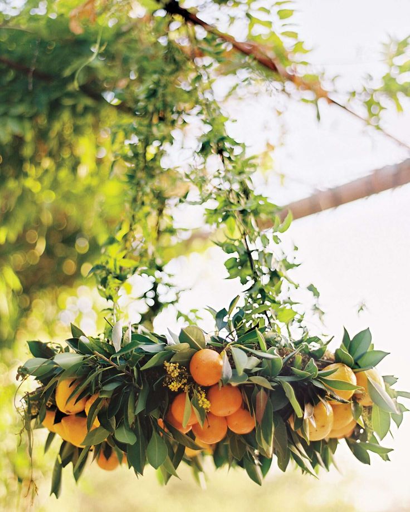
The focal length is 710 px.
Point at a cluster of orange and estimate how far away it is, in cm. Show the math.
Pixel: (218, 404)
Opposite edges: (204, 348), (211, 449)
Size in the image = sqrt((211 - 204)^2 + (449 - 348)^2) = 101 px
True size: about 17.5 cm
Depth = focal length * true size / size in the image = 710 * 17.5 / 101 = 123.0 cm
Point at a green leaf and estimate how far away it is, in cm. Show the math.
Pixel: (156, 451)
Opposite edges: (154, 430), (157, 468)
Size in the image = sqrt((157 - 154)^2 + (468 - 430)^2) = 38 px
True size: about 6.6 cm
Depth = focal length * true size / size in the image = 710 * 6.6 / 38 = 123.3 cm
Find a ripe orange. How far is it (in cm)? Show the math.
Pixel: (319, 421)
Opposite edges: (299, 433), (332, 410)
Size in the image = sqrt((332 - 299)^2 + (433 - 410)^2) = 40 px
True size: about 6.9 cm
Depth = focal length * true size / size in the image = 710 * 6.9 / 40 = 122.5 cm
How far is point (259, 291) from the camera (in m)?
1.472
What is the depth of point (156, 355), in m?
1.200
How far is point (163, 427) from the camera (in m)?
1.271
